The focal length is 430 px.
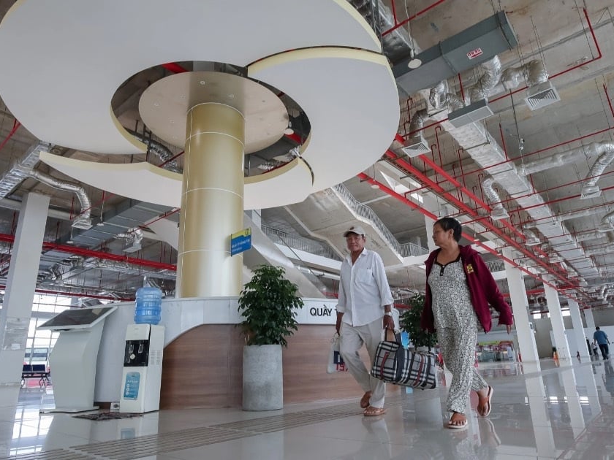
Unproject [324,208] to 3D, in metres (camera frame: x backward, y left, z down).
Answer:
(-18.04, -0.76, -0.91)

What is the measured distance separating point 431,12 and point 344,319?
22.6 feet

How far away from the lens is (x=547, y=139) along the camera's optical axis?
42.5 feet

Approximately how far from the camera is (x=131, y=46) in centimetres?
530

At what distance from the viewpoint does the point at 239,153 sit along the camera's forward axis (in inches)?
285

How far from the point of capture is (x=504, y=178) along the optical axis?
1106 cm

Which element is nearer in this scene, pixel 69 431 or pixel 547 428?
pixel 547 428

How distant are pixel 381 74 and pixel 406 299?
24.0m

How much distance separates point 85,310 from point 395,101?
4893 mm

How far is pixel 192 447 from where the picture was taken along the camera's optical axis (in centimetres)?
241

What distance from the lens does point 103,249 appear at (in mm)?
19519

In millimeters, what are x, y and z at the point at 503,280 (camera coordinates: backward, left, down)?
(-29745, -13725, 3540)

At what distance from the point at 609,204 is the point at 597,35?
23.7 ft

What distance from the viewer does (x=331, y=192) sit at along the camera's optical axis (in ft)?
52.1

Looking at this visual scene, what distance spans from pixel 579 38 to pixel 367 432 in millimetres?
9615

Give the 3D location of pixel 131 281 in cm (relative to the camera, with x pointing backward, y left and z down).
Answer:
(-2657, 1089, 320)

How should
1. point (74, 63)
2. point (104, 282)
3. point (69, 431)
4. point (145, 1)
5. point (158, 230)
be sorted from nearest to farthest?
point (69, 431), point (145, 1), point (74, 63), point (158, 230), point (104, 282)

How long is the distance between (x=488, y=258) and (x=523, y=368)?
612 inches

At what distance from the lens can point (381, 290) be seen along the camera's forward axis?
140 inches

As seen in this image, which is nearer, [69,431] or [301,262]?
[69,431]

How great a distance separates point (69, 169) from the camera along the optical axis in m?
8.03

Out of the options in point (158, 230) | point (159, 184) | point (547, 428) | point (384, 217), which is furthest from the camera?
point (384, 217)

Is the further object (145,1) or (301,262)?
(301,262)
